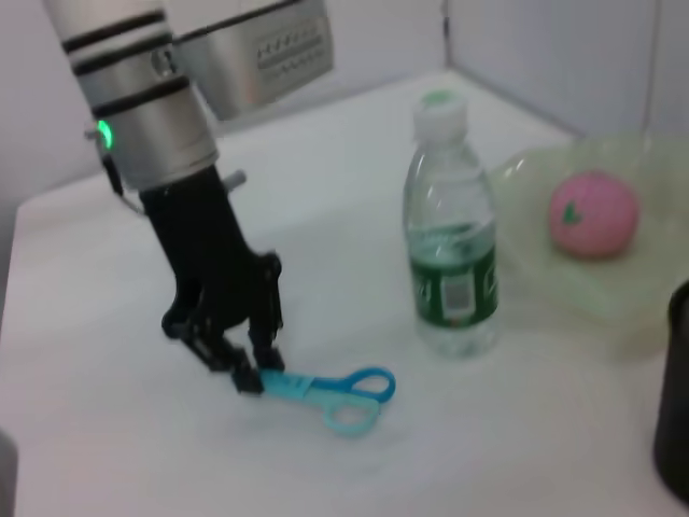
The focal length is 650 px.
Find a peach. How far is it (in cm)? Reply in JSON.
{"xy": [592, 213], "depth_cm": 49.7}
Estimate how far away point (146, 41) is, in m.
0.330
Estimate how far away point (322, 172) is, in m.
0.750
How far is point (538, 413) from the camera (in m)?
0.417
